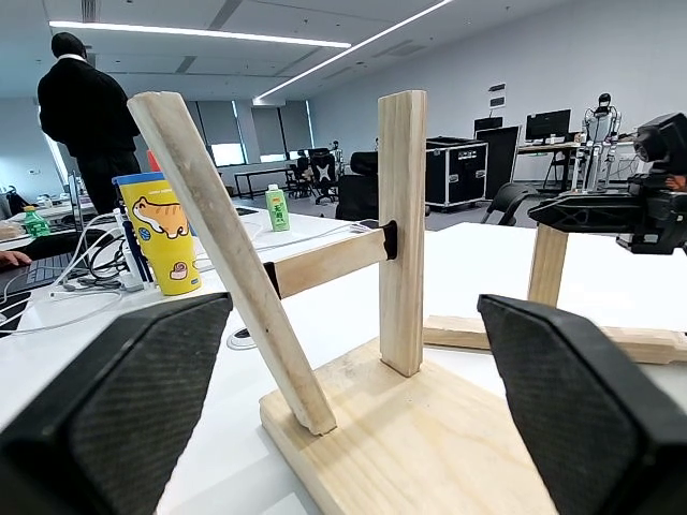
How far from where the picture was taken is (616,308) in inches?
14.75

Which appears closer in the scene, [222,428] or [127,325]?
[127,325]

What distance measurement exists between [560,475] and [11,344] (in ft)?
2.208

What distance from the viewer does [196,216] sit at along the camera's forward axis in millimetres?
164

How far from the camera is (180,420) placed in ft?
0.234

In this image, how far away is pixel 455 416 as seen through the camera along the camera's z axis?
223 millimetres

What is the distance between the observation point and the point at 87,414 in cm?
4.9

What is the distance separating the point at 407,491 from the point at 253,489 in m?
0.103

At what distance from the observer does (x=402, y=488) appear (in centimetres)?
18.0

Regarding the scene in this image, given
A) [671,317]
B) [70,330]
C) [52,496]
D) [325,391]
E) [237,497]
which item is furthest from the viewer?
[70,330]

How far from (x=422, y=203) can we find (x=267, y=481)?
224 millimetres

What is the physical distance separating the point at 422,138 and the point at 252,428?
259mm

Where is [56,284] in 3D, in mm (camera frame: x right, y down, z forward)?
(-647, 10, 714)

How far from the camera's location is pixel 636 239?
0.258 meters

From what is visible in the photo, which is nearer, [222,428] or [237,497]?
[237,497]

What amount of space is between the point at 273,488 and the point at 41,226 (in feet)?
4.644

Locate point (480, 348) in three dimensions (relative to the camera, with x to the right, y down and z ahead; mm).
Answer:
(132, 69, 329)

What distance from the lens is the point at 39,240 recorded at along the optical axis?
102.5 centimetres

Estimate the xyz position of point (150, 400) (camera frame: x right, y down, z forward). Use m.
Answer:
(-0.038, 0.023, 0.062)

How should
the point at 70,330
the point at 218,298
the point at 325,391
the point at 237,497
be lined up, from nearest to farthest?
the point at 218,298, the point at 237,497, the point at 325,391, the point at 70,330

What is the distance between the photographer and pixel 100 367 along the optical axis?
54 millimetres

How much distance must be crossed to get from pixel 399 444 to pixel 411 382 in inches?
2.37

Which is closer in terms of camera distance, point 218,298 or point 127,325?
point 127,325
